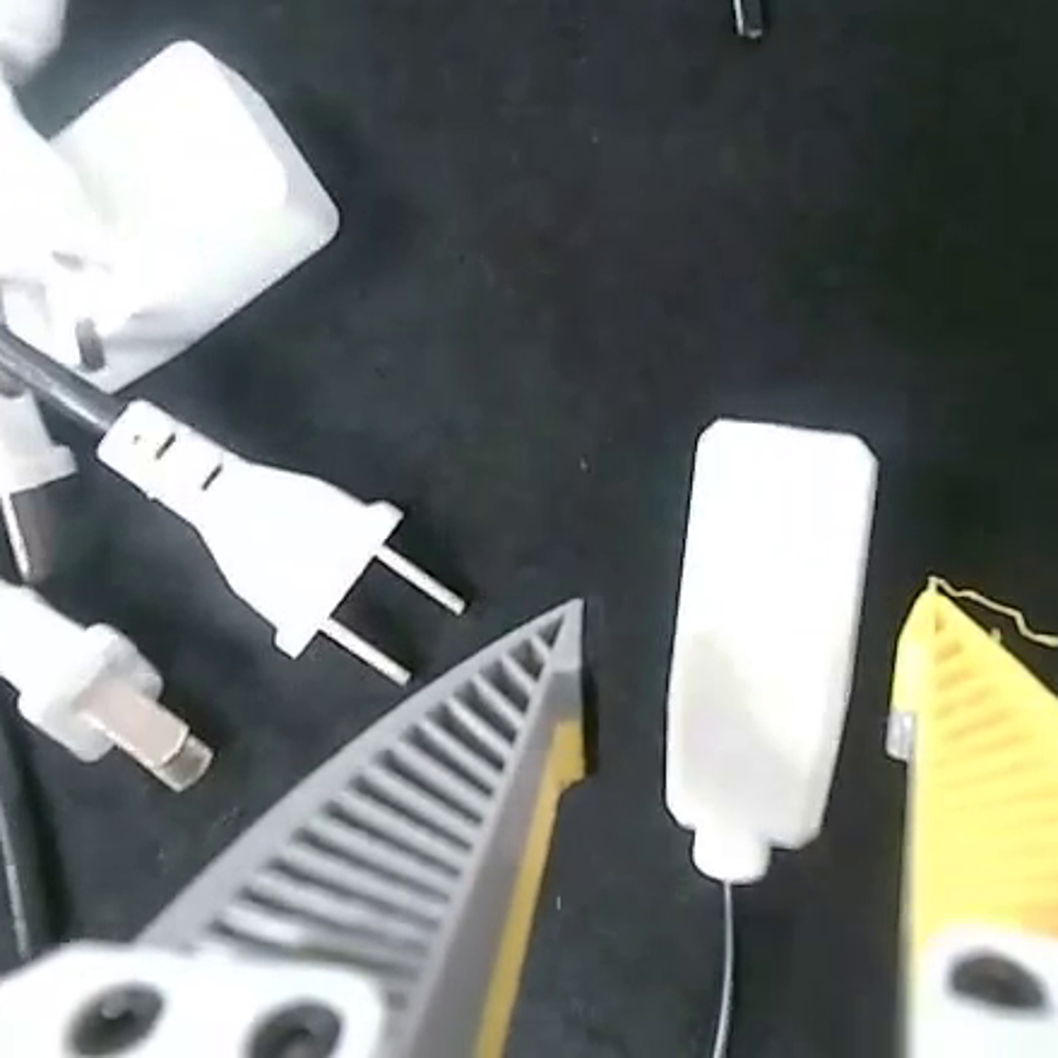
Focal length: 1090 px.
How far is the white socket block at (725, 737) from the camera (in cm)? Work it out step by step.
Actual size ≈ 2.1 cm
Endpoints: (664, 730), (836, 750)
Size in pixels = √((836 − 664)² + (750 − 730)²) = 173 px
Depth = focal length × actual size ÷ size in pixels = 1090 × 2.1 ÷ 173 = 13.2 cm
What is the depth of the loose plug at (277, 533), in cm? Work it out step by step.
Actual size ≈ 1.9 cm
Endpoints: (248, 605), (302, 474)
Size in pixels = √((302 − 248)² + (605 − 474)²) = 142 px
Depth = focal length × actual size ÷ size in pixels = 1090 × 1.9 ÷ 142 = 14.6 cm
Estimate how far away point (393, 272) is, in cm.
17.0
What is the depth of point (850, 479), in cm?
13.4
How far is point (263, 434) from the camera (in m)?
0.168
